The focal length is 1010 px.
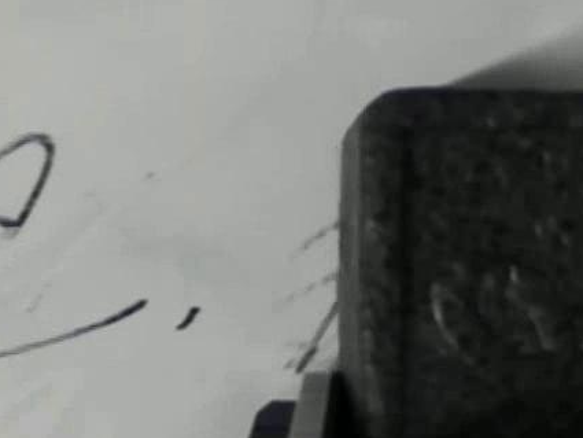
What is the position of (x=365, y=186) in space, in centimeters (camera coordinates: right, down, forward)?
(1.1, -0.5, 14.3)

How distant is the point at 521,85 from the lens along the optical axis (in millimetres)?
182

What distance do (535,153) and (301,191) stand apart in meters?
0.047

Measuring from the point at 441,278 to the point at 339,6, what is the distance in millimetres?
60

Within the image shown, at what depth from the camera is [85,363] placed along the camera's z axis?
0.170m

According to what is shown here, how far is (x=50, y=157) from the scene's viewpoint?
170 millimetres

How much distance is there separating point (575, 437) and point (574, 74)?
0.240 ft

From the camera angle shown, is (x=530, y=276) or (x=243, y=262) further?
(x=243, y=262)

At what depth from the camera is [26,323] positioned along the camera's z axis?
0.169m

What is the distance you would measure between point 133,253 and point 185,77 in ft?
0.103

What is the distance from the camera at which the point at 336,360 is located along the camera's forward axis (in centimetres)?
17.4

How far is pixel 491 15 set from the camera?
18.3 cm

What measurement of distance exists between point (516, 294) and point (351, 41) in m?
0.060

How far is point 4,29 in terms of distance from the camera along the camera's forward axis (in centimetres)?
17.1

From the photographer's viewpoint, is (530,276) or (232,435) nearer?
(530,276)

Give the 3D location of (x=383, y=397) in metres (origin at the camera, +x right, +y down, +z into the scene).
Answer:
(0.013, 0.026, 0.140)

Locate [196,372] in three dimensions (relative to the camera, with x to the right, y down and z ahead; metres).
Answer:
(-0.016, 0.027, 0.172)

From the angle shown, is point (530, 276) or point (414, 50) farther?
point (414, 50)

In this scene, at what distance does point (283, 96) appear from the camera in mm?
176

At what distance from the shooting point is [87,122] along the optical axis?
172mm
